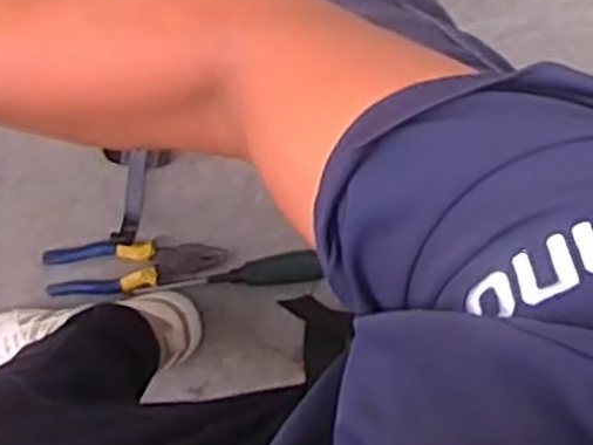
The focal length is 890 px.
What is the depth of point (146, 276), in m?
0.97
